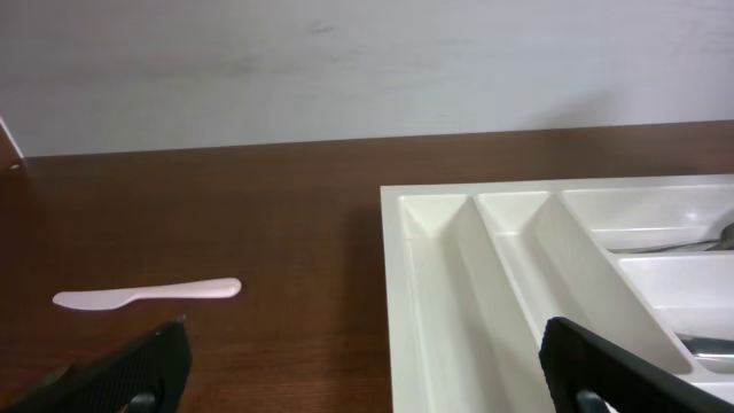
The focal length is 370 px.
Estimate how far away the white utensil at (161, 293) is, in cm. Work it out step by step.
Physical size ~ 17.0 cm
Edge pixels: (55, 303), (239, 287)
Size in the image = sqrt((239 - 55)**2 + (303 - 287)**2) = 185 px
Depth = focal length * physical size / size in the image = 370 * 17.0 / 185 = 34.0 cm
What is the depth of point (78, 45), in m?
0.528
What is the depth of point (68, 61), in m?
0.538
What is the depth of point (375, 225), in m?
0.416
